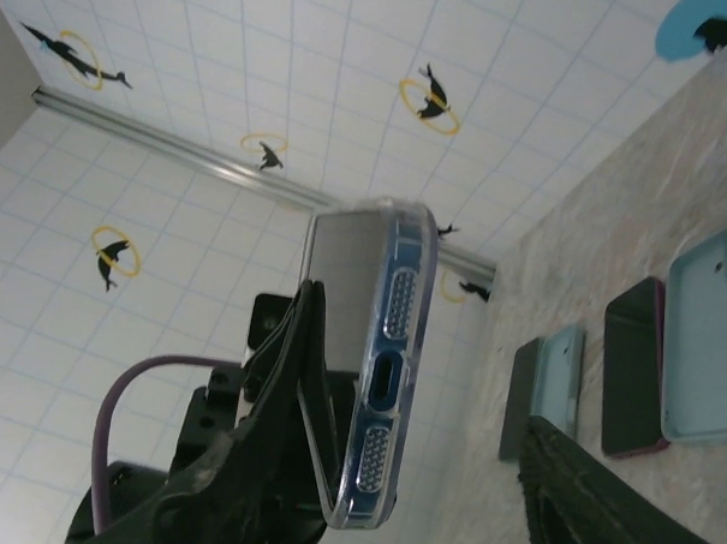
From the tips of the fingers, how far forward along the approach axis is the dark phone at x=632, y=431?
Around 19.6 cm
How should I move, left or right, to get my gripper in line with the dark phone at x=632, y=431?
Right
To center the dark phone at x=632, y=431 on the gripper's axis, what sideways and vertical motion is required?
18.4 cm to the right and 19.1 cm down
